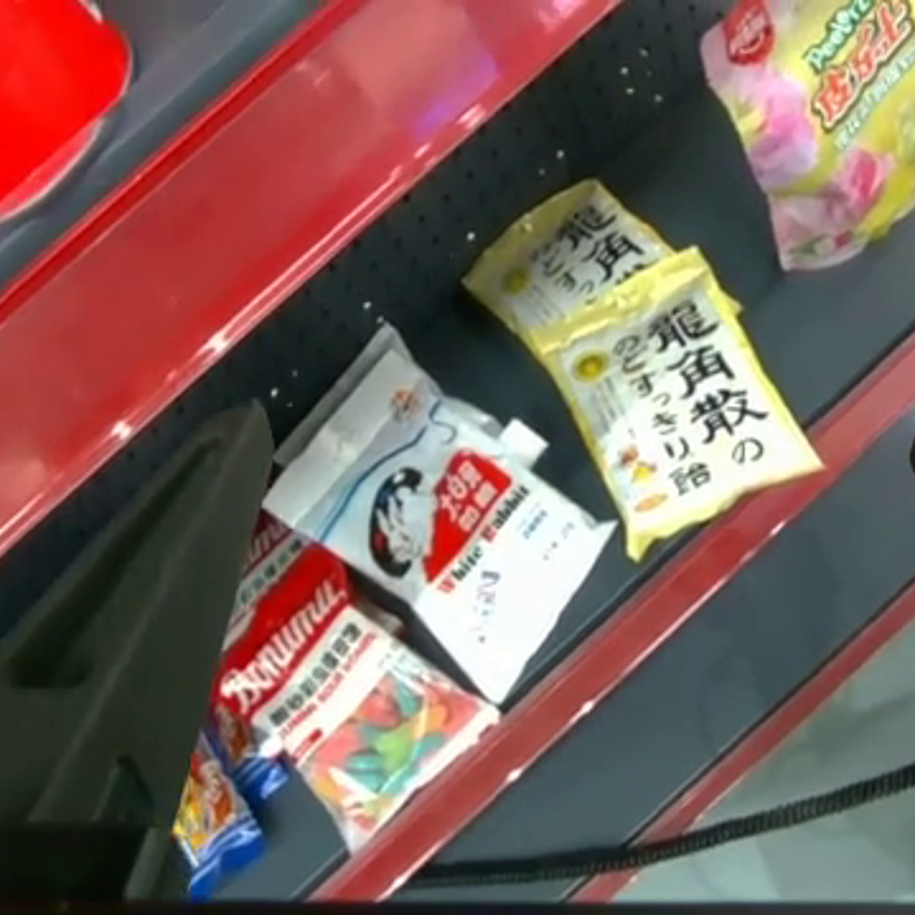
The estimated width of the white packet near (402, 486) is 12 cm.
The camera depth at the white packet near (402, 486) is 57 cm.
The real-world length of the white packet near (402, 486) comes to approximately 21 cm.
